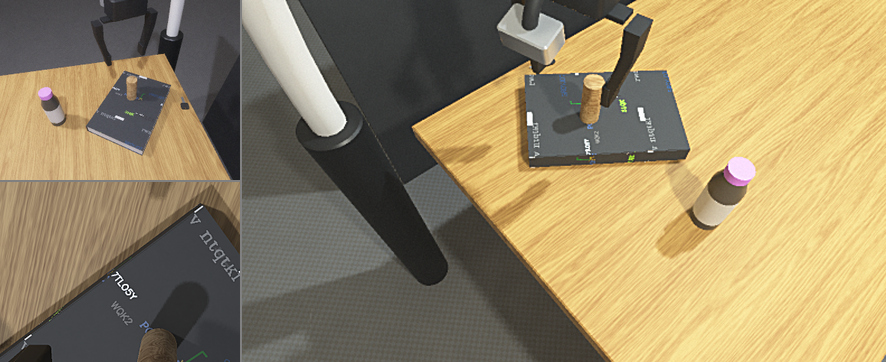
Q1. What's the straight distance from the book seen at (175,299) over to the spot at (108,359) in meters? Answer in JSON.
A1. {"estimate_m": 0.073}

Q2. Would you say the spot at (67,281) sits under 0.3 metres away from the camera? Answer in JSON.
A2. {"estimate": true}

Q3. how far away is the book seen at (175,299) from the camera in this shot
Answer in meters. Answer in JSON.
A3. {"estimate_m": 0.221}

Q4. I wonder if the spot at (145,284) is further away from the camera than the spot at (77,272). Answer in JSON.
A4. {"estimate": false}

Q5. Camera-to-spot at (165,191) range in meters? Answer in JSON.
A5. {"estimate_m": 0.225}

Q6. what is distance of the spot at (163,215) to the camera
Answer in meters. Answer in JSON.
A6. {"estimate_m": 0.230}

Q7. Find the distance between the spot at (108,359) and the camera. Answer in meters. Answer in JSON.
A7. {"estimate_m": 0.245}

